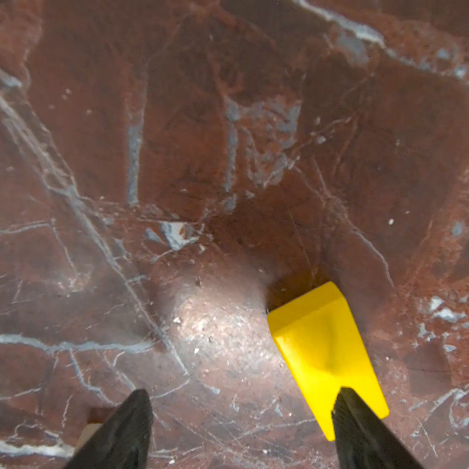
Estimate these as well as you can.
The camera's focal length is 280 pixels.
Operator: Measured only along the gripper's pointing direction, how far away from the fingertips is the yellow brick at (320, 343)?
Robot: Roughly 1.2 centimetres ahead of the tips.
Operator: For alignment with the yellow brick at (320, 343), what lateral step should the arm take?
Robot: About 2.8 centimetres to the right, I think.
